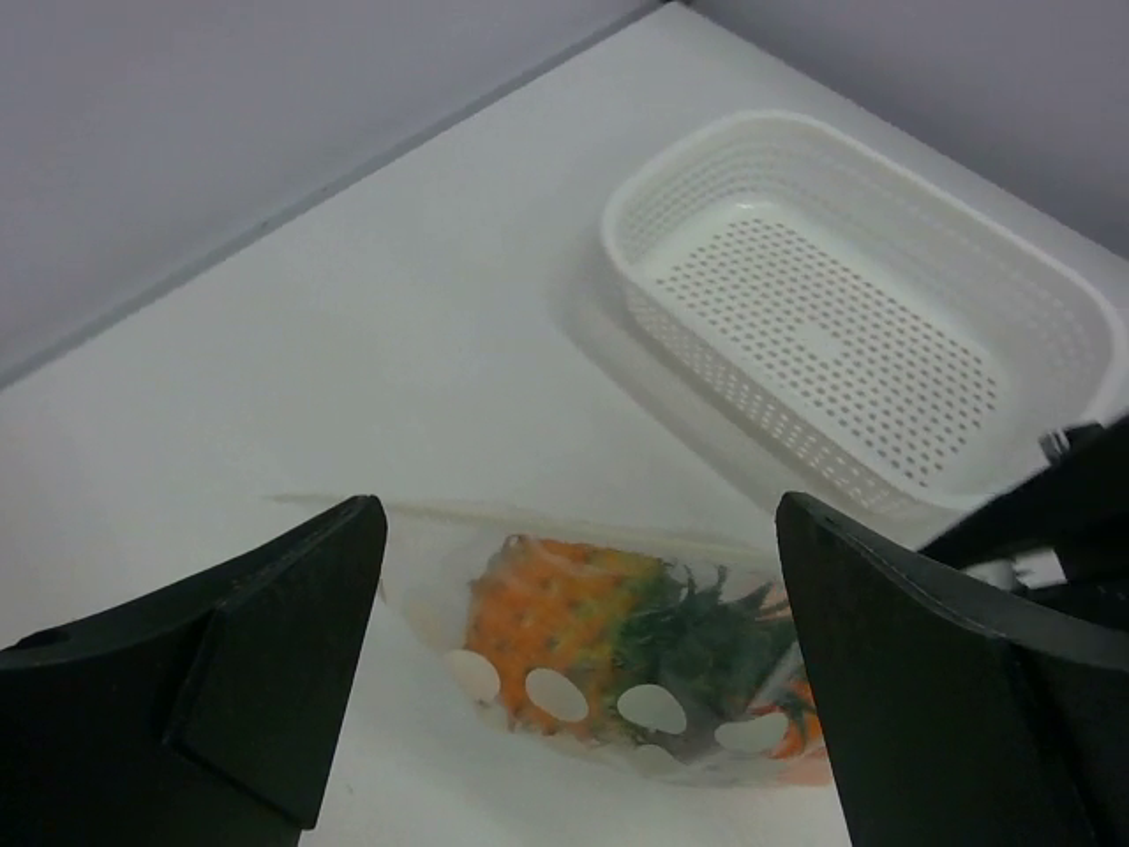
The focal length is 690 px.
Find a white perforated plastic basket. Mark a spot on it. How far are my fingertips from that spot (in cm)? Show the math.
Where the fingertips would meet: pixel (577, 513), depth ≈ 14.9 cm
White perforated plastic basket: pixel (904, 344), depth ≈ 56.0 cm
Forward = object depth − fingertip depth = 56.0 − 14.9 = 41.1 cm
Right of the fingertips ≈ 26.9 cm
Down from the fingertips ≈ -8.4 cm
Straight-line distance = √(forward² + right² + down²) = √(41.1² + 26.9² + (-8.4)²) = 49.8 cm
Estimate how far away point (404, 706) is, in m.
0.43
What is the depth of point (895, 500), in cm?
43.2
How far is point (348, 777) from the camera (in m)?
0.41
